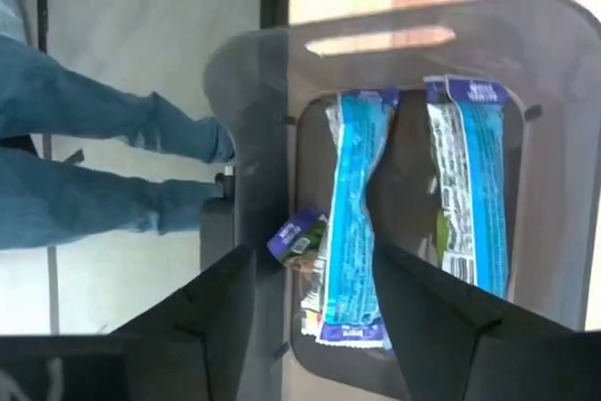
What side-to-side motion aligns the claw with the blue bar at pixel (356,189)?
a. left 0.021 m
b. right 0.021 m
b
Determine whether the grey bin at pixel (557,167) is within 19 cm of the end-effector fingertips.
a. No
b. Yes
b
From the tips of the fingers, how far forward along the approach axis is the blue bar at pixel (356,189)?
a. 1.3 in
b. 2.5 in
b
